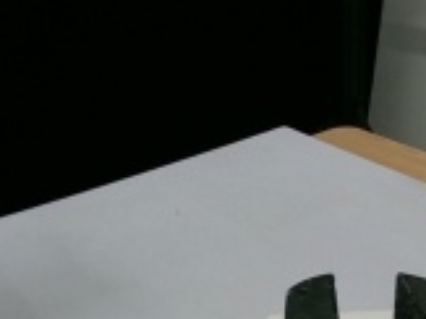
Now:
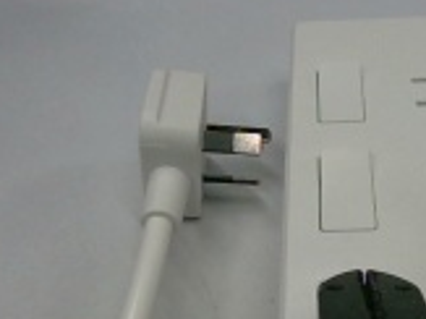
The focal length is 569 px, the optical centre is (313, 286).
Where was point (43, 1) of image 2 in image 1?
[104, 279]
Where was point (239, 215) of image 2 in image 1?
out of view
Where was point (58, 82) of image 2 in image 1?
out of view
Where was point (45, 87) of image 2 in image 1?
out of view
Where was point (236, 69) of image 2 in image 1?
out of view
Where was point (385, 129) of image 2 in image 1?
out of view
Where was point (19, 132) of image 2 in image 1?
out of view
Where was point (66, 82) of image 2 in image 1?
out of view
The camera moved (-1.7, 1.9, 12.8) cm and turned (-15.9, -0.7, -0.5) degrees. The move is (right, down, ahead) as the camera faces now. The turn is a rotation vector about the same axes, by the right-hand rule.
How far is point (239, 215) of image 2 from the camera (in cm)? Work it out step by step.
In image 1: out of view, so can't triangulate
Estimated depth ≈ 17.6 cm
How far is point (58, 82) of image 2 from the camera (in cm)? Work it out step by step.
In image 1: out of view, so can't triangulate
Estimated depth ≈ 23.0 cm
